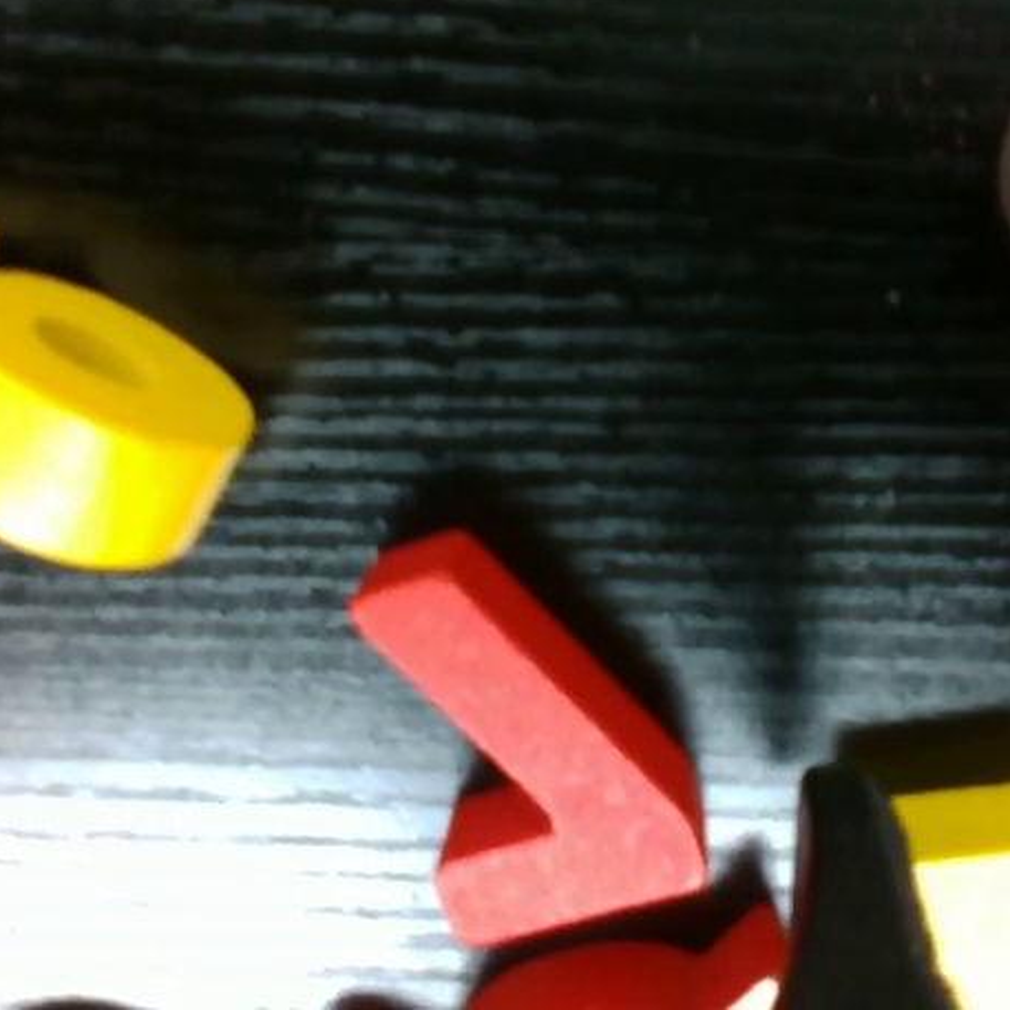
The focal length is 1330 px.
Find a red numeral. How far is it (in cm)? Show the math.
Pixel: (593, 834)
Opposite edges: (474, 540), (593, 917)
Size in pixels = √((593 − 474)² + (917 − 540)²) = 395 px
Real size ≈ 3.8 cm
Depth = focal length × real size ÷ size in pixels = 1330 × 3.8 ÷ 395 = 12.8 cm
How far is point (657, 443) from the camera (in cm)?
12.4
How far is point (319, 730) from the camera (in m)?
0.136
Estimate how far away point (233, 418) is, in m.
0.116
